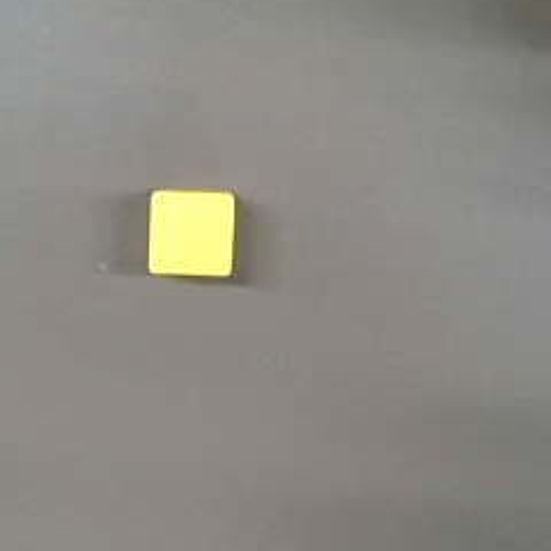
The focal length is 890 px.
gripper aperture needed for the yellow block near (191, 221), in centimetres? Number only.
4.9
